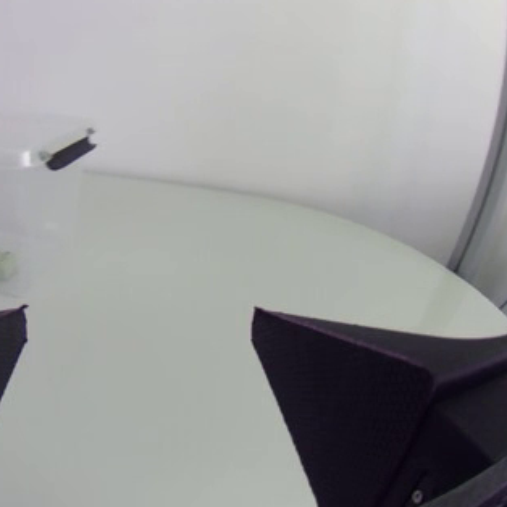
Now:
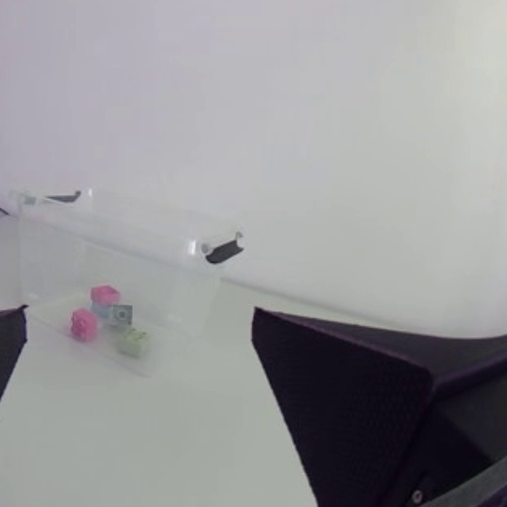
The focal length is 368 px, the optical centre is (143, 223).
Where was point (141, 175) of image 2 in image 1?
[2, 83]
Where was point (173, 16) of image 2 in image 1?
out of view
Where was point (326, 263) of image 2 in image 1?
[206, 144]
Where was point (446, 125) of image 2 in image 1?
out of view
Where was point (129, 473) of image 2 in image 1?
[15, 405]
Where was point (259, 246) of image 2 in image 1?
[132, 134]
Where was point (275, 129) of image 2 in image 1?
[135, 15]
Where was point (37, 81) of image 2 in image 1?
out of view
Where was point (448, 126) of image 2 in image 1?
[329, 0]
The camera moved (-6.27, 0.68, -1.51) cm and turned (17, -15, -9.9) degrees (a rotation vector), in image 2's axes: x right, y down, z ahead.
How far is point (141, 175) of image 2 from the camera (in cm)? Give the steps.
Same point in image 1: (2, 83)
Lens distortion: too large to triangulate
Depth ≈ 88.9 cm
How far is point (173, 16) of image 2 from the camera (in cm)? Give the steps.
Same point in image 1: out of view, so can't triangulate
Depth ≈ 79.6 cm
